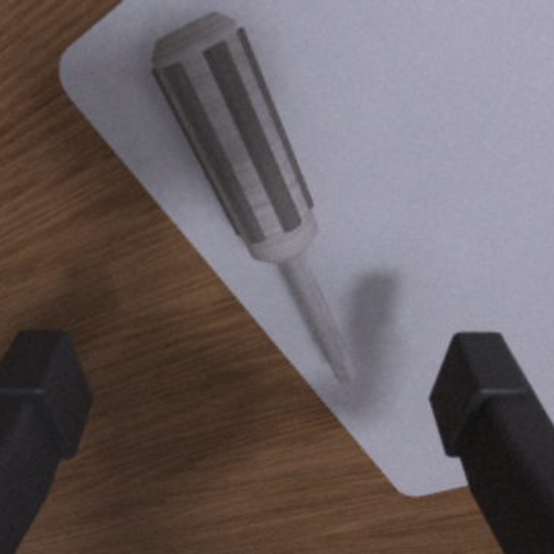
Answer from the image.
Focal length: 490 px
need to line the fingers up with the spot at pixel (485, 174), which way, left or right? right
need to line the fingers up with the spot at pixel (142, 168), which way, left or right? left
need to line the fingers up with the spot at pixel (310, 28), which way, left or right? right
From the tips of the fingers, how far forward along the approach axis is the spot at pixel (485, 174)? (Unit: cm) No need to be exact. 5
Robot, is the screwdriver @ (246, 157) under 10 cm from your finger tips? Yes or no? yes
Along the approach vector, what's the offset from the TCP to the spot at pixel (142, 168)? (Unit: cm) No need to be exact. 6
